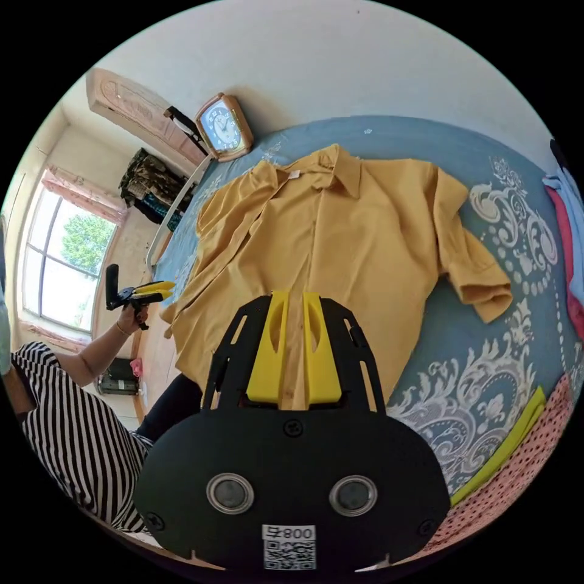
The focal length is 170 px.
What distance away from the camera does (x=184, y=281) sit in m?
0.630

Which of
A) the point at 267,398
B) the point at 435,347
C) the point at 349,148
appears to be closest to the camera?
the point at 267,398

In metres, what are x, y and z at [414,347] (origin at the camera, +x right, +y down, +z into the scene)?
(0.170, 0.068, 0.200)

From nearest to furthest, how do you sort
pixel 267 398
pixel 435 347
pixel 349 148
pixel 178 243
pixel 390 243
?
1. pixel 267 398
2. pixel 435 347
3. pixel 390 243
4. pixel 349 148
5. pixel 178 243

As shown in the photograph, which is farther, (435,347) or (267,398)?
(435,347)

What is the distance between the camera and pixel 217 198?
613 mm

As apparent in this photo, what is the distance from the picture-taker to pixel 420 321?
0.640 ft

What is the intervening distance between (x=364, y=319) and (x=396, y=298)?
0.054 m

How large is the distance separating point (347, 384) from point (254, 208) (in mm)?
524

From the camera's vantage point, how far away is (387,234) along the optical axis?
0.244 m

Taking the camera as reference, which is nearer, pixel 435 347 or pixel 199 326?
pixel 435 347

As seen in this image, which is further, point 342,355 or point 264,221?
point 264,221

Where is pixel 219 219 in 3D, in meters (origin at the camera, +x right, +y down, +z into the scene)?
(-0.276, -0.295, 0.566)

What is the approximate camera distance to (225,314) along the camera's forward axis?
39.7 cm

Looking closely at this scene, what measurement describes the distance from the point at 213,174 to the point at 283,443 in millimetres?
1276

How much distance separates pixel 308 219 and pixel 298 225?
26mm

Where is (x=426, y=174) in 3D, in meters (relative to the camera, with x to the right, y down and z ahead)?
(0.238, -0.223, 0.202)

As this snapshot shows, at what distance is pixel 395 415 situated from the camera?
0.186 m

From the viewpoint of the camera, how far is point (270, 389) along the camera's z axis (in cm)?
6.1

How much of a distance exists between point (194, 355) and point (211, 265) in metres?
0.270

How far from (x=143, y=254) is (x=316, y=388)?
3708mm

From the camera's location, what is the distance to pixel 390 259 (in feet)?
0.763

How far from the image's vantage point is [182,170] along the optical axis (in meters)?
1.489
